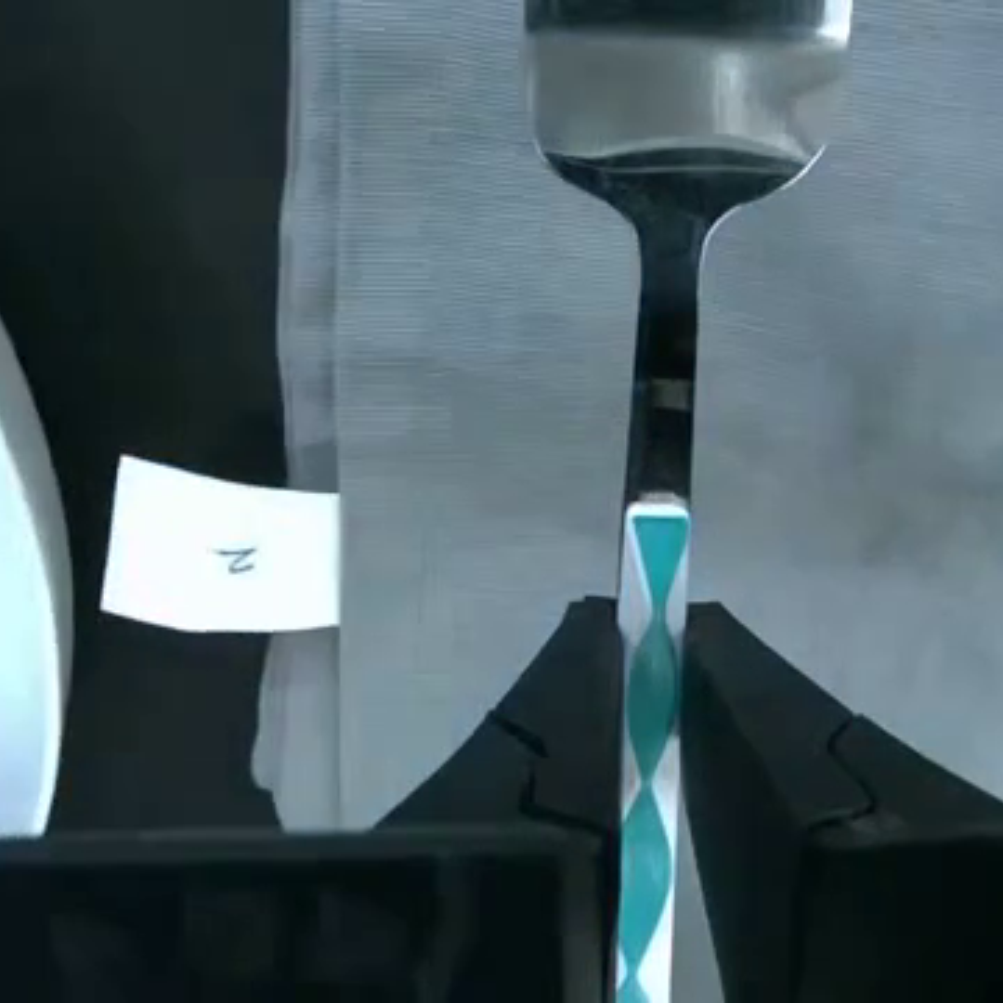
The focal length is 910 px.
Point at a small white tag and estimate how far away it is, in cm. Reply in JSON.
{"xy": [224, 544], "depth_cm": 14.0}
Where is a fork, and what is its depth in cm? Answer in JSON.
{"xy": [686, 112], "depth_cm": 8.2}
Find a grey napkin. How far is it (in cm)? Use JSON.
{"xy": [918, 391], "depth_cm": 13.6}
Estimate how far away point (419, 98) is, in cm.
12.7
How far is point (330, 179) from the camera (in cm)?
13.2
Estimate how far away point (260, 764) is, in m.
0.178
